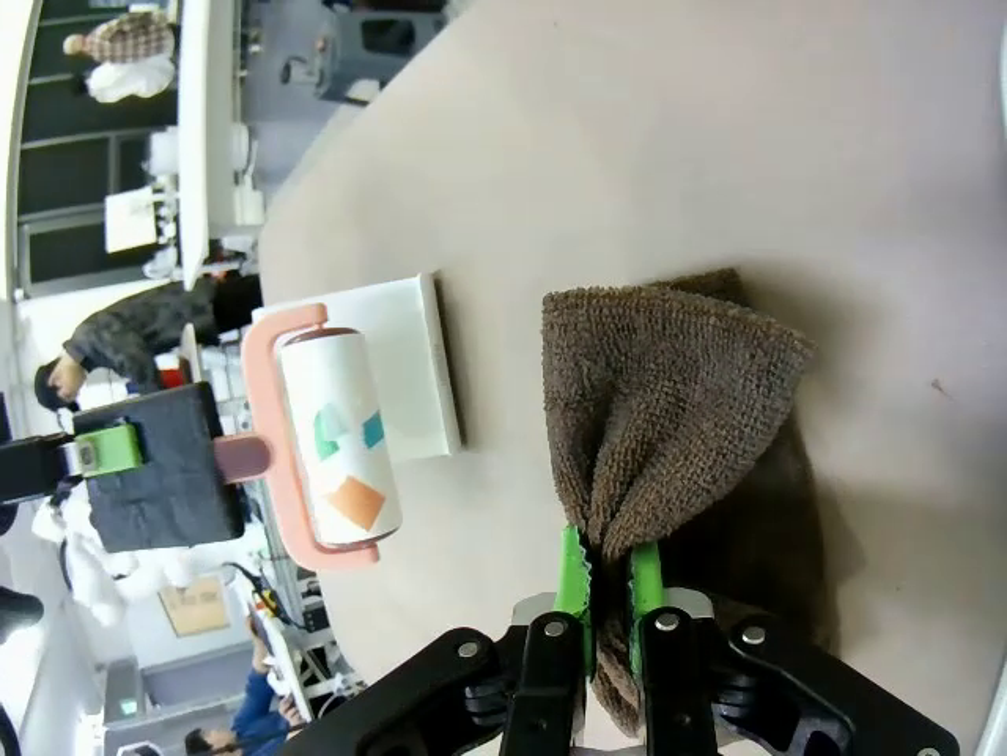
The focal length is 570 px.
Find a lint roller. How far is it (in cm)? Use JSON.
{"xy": [312, 394], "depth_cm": 25.7}
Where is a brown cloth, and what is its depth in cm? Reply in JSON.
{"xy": [672, 381], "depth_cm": 13.5}
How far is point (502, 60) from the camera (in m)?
0.24
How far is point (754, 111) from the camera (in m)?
0.15
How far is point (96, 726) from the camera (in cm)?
363.6
